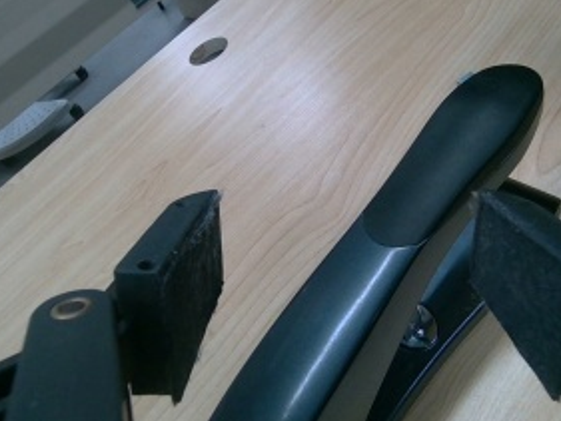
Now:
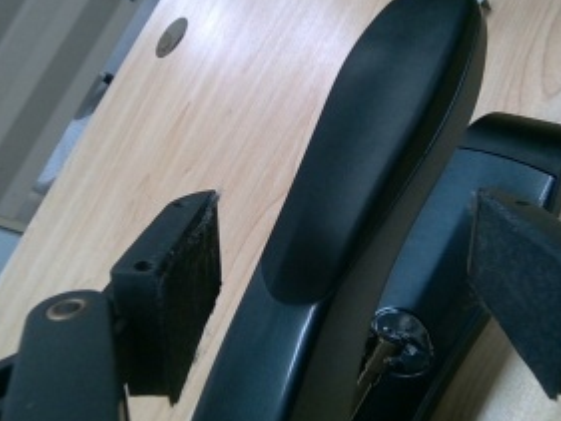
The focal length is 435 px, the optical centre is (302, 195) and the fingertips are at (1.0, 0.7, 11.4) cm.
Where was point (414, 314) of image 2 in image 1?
[424, 307]
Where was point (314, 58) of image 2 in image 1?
[351, 101]
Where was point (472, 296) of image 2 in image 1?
[473, 296]
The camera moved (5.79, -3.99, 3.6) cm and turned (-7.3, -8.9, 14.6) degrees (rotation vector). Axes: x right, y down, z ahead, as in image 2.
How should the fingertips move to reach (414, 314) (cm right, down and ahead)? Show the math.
Same point in image 1: (424, 307)
Lens distortion: small
With the camera's turn undone = (424, 307) rotated by (7.3, 8.9, -14.6) degrees = (516, 211)
Disparity in y = 211 − 314 = -103 px
Pixels from centre = 211 − 195 = 16 px
Depth = (focal length × move down − pixels from centre × move ahead) ÷ disparity = (435 × (-3.99) − 16 × 3.6) ÷ (-103) = (-1735.65 − 57.6) ÷ (-103) = -1793.25 ÷ (-103) = 17.4 cm
Right of the camera = (x − centre x) × depth ÷ focal length = (414 − 302) × 17.4 ÷ 435 = 4.5 cm
Down from the camera = (y − centre y) × depth ÷ focal length = (314 − 195) × 17.4 ÷ 435 = 4.8 cm
From the fingertips = (right, down, depth) − fingertips = (4.5, 4.8, 17.4) − (1.0, 0.7, 11.4) = (3.5, 4.1, 6.0) cm
Would the fingertips close on that exact spot? no
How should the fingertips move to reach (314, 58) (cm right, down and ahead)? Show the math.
Same point in image 1: (351, 101)
Lens distortion: small
With the camera's turn undone = (351, 101) rotated by (7.3, 8.9, -14.6) degrees = (389, 19)
Disparity in x = 389 − 314 = 75 px
Pixels from centre = 389 − 302 = 87 px
Depth = (focal length × move right − pixels from centre × move ahead) ÷ disparity = (435 × 5.79 − 87 × 3.6) ÷ 75 = (2518.65 − 313.2) ÷ 75 = 2205.45 ÷ 75 = 29.4 cm
Right of the camera = (x − centre x) × depth ÷ focal length = (314 − 302) × 29.4 ÷ 435 = 0.8 cm
Down from the camera = (y − centre y) × depth ÷ focal length = (58 − 195) × 29.4 ÷ 435 = -9.3 cm
From the fingertips = (right, down, depth) − fingertips = (0.8, -9.3, 29.4) − (1.0, 0.7, 11.4) = (-0.2, -10.0, 18.0) cm
Would the fingertips close on that exact spot? no
